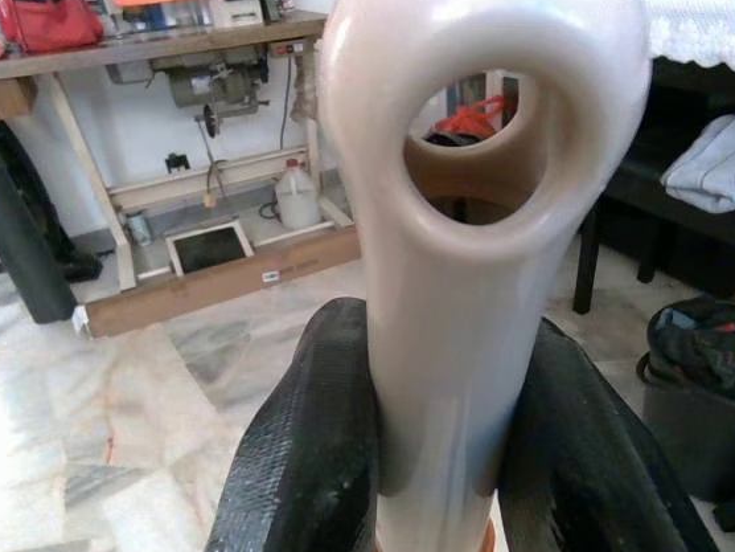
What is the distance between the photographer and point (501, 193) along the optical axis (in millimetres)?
66

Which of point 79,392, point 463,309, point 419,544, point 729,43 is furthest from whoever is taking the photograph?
point 79,392

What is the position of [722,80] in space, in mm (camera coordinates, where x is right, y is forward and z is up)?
(648, 955, 357)

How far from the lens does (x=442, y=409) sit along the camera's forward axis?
0.066 m

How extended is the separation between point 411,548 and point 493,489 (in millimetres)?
18

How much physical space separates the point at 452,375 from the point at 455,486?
24 mm

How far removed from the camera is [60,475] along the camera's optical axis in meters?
1.136

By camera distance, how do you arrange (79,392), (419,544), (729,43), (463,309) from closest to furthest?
1. (463,309)
2. (419,544)
3. (729,43)
4. (79,392)

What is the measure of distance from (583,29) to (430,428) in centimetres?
5.1

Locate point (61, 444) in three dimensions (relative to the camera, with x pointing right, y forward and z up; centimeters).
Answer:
(-67.4, 121.1, -37.1)

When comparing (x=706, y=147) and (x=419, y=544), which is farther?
(x=706, y=147)

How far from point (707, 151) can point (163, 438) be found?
1.245 m

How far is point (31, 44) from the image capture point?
132.9 cm

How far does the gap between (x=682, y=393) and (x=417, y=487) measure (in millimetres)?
929

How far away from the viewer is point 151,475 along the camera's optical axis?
1109 millimetres

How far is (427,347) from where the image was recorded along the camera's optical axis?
0.199 ft

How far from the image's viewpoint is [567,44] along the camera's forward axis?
6.1 centimetres

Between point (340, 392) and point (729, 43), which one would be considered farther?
point (729, 43)

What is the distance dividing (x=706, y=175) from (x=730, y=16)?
27.9 centimetres

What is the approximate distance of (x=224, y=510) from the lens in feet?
0.194

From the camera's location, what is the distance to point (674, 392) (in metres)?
0.852

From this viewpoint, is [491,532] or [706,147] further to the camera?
[706,147]

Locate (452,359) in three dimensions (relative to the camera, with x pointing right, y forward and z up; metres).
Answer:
(0.010, 0.061, -0.010)
